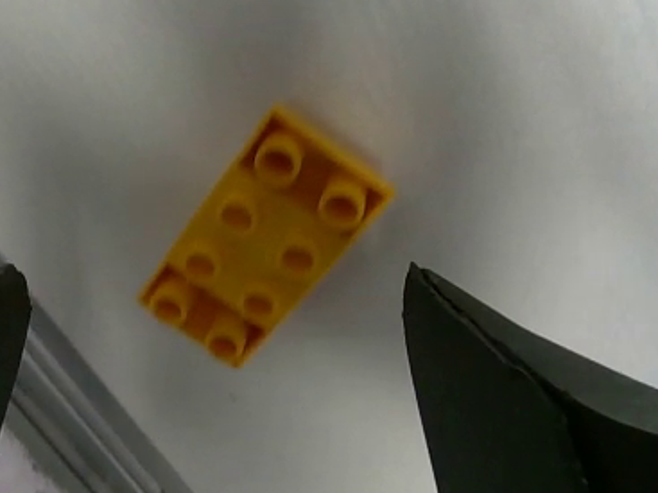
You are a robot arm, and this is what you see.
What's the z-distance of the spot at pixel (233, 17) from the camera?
around 14.9 centimetres

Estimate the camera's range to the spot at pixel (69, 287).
around 19.4 centimetres

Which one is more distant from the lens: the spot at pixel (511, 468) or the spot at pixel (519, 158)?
the spot at pixel (519, 158)

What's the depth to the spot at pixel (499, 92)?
around 15.1 centimetres

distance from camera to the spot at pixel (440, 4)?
around 14.3 centimetres

